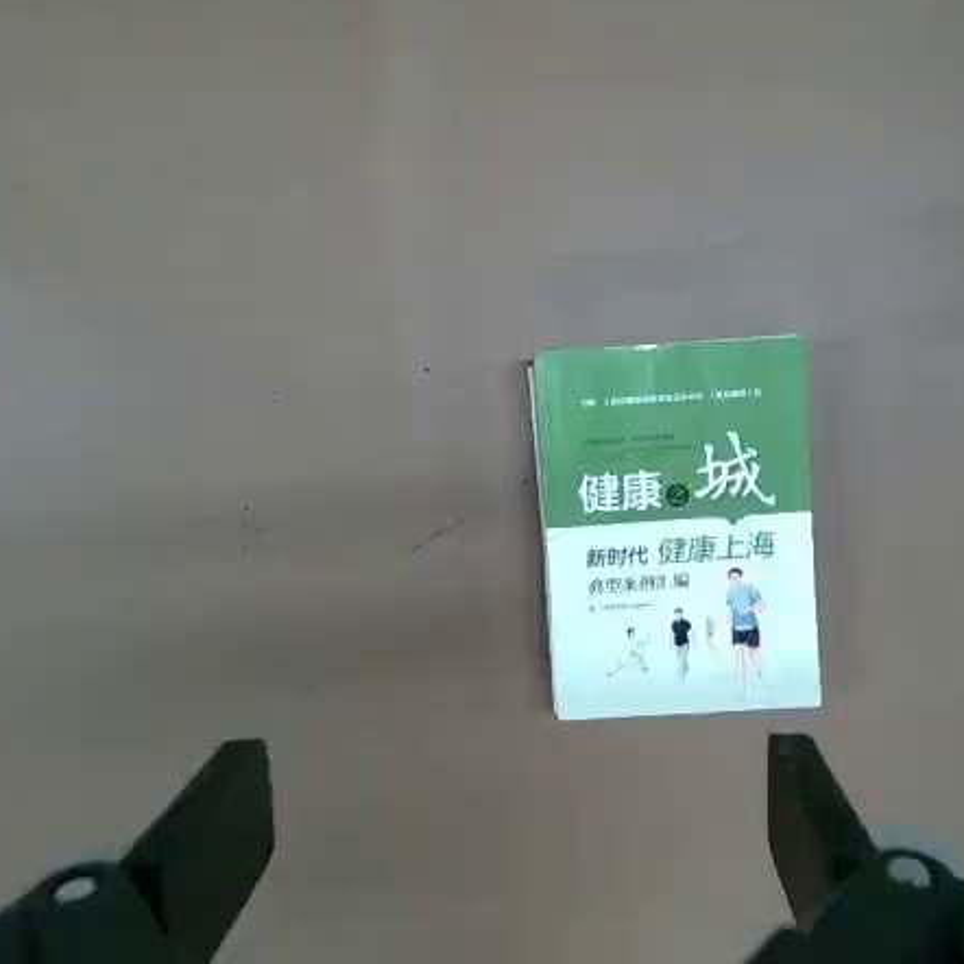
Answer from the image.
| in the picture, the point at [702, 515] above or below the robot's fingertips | above |
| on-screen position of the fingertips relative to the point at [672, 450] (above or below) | below |
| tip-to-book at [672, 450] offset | 3 inches right, 0 inches up and 15 inches forward |
